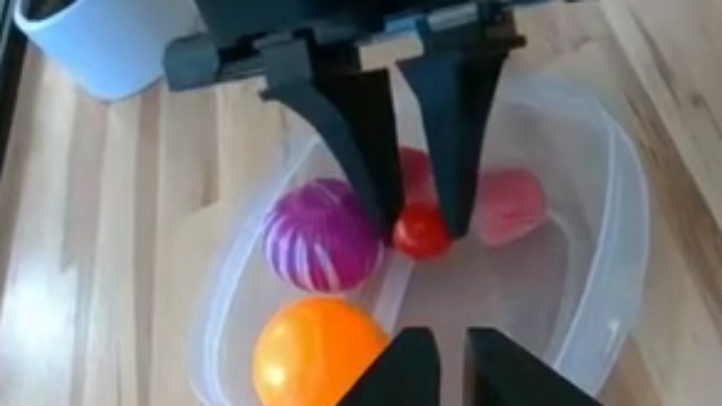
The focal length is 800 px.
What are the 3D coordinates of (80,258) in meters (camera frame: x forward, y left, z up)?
(0.462, 0.160, -0.032)

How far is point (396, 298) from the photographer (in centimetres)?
33.5

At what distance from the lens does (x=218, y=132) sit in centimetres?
46.6

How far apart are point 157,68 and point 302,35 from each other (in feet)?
0.888

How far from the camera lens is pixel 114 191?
483 millimetres

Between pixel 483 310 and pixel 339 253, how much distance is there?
62 mm

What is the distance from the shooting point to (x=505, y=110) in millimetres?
353

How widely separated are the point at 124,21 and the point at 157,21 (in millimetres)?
22

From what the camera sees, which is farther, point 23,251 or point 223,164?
point 23,251

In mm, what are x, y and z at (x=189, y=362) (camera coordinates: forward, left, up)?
(376, 80, -75)

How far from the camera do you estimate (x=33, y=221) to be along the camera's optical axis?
0.509 metres

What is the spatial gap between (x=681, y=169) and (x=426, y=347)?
0.784ft

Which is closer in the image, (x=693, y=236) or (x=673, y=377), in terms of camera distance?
(x=673, y=377)

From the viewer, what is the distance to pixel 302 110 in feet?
0.988

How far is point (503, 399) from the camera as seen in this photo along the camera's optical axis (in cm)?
8.2

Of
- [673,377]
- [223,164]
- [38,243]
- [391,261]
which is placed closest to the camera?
[673,377]

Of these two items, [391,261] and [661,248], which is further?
[391,261]

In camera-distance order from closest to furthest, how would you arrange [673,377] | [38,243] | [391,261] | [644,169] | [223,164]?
[673,377] → [644,169] → [391,261] → [223,164] → [38,243]

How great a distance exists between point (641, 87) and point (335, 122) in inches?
5.28

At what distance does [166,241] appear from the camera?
0.434m

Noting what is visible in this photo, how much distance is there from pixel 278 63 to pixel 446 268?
0.360ft

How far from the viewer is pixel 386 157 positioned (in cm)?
32.0

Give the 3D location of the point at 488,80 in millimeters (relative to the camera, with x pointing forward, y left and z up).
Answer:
(295, -47, 45)
